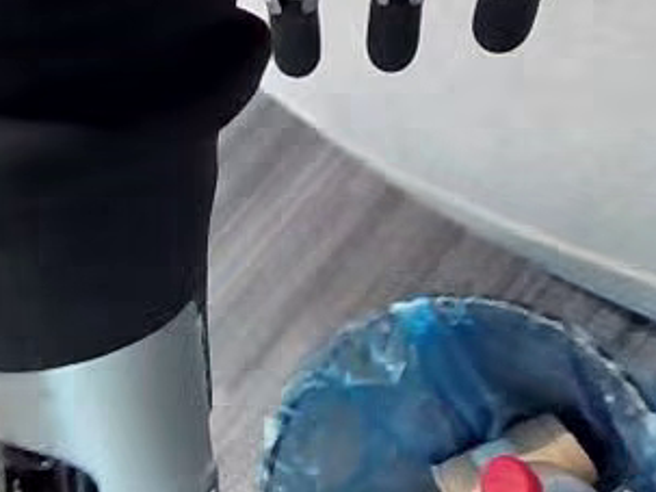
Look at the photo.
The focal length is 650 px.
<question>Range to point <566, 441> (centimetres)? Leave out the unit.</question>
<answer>41.1</answer>
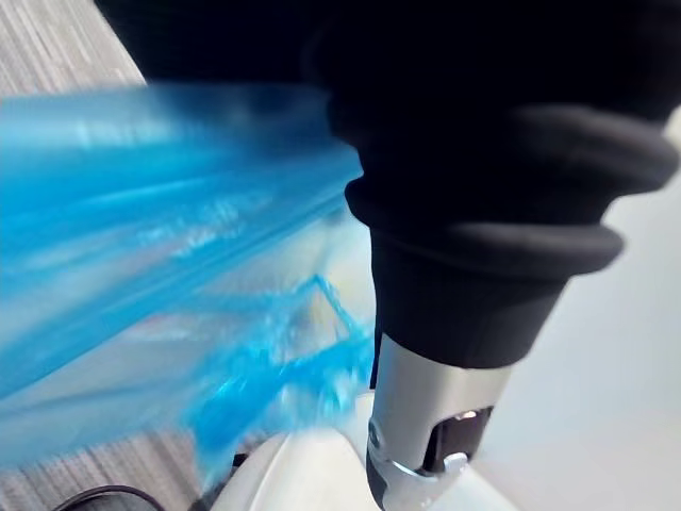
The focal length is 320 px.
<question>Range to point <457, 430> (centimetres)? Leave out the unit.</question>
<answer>11.3</answer>
